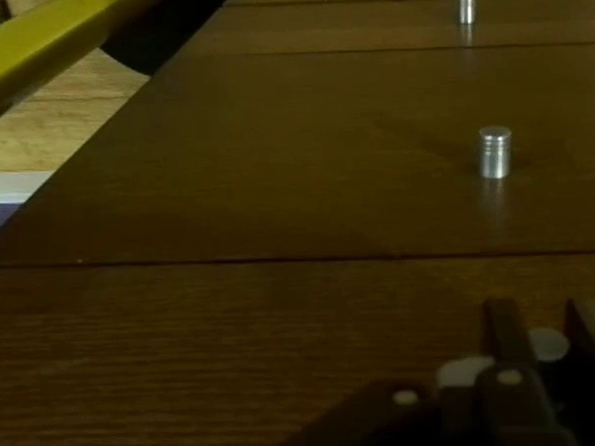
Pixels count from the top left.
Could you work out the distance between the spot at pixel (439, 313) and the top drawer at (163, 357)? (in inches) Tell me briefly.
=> approx 2.9 in
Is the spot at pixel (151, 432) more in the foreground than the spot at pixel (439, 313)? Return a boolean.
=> True
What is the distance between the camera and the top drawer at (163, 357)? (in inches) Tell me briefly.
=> 7.6 in, roughly.
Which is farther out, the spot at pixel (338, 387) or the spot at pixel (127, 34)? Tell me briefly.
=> The spot at pixel (127, 34) is farther.
